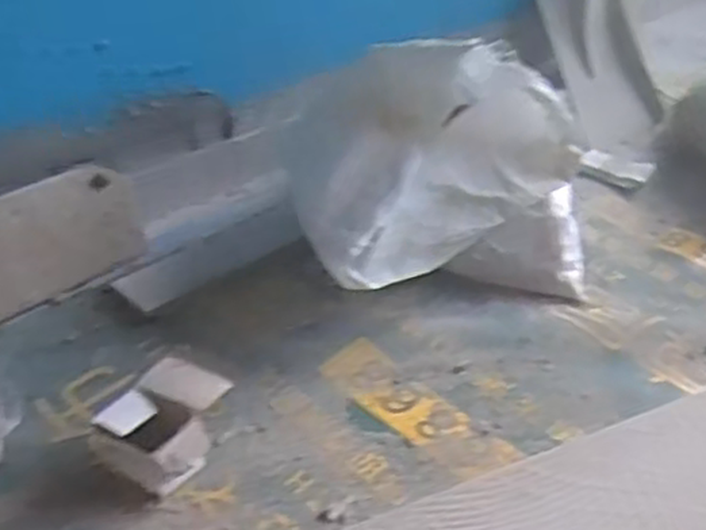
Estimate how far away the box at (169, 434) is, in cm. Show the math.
Endpoints: (186, 360), (131, 480)
Real size: about 12.0 cm
Size in pixels = sqrt((186 - 131)^2 + (480 - 360)^2) = 132 px
Focal length: about 830 px
Distance from the camera = focal length * real size / size in pixels = 830 * 12.0 / 132 = 75.5 cm
